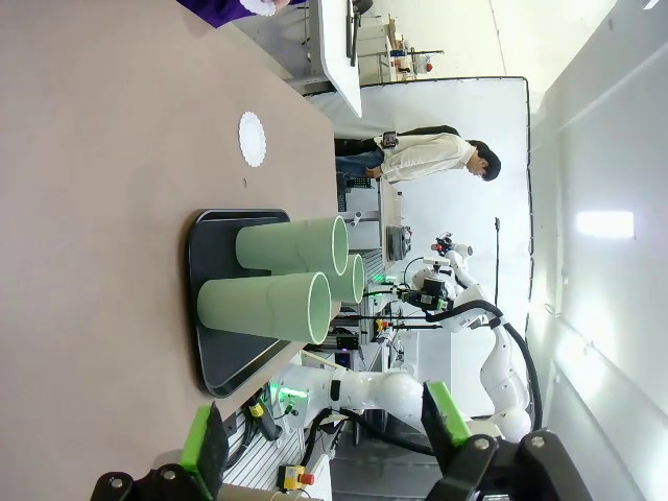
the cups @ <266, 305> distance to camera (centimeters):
42.0
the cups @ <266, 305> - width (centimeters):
7.0
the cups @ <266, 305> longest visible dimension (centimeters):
17.2
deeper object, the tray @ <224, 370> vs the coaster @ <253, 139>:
coaster
